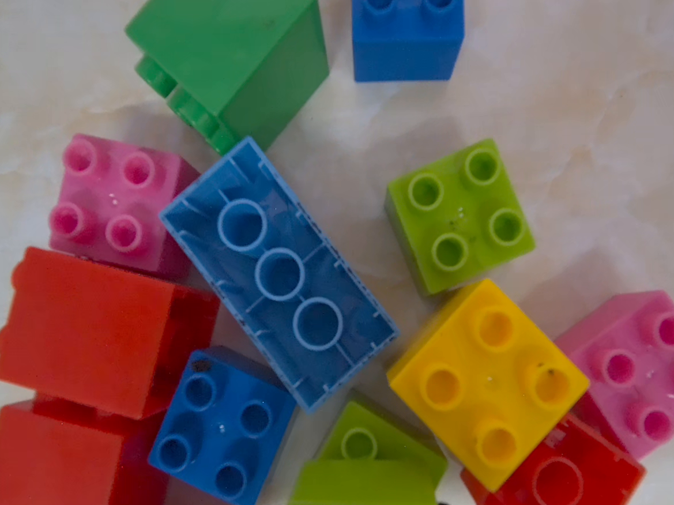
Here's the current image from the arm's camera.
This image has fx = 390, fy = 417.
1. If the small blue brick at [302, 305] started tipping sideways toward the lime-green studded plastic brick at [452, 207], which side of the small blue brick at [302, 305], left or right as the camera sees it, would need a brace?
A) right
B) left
A) right
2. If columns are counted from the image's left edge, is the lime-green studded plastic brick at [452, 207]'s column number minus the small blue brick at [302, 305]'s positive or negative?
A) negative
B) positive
B) positive
